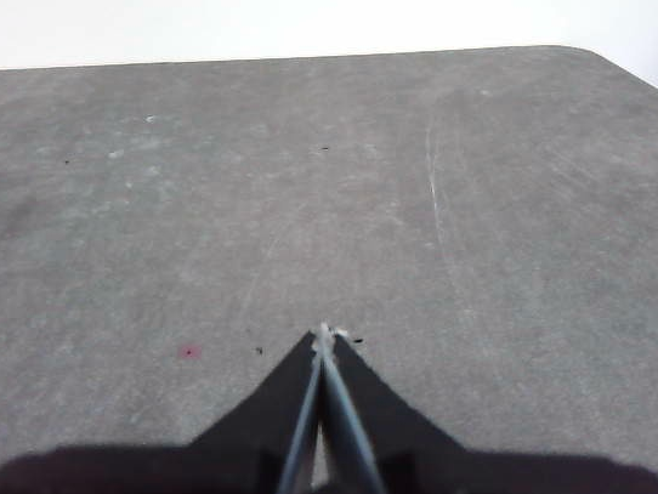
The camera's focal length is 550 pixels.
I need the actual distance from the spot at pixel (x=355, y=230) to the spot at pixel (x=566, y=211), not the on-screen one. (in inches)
6.1
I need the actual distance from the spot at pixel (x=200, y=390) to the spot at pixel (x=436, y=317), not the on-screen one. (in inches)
5.2
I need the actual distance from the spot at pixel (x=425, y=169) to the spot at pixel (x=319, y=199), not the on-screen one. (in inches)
4.0
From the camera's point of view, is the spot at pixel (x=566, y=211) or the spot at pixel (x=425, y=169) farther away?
spot at pixel (x=425, y=169)
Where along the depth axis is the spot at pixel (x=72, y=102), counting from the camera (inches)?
23.4
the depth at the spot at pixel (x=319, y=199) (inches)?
16.4
